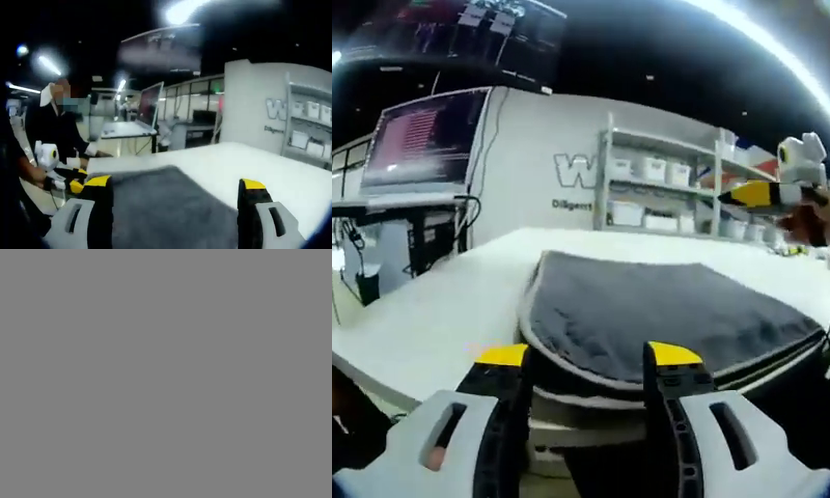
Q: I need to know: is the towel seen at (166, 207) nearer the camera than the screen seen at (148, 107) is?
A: yes
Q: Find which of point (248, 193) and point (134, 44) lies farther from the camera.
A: point (134, 44)
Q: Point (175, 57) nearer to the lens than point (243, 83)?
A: yes
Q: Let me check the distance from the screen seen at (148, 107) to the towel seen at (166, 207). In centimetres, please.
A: about 50.7 cm
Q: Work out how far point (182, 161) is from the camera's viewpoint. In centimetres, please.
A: about 52.9 cm
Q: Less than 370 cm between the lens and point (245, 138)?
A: yes
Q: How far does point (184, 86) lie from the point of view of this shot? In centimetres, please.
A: about 451.2 cm
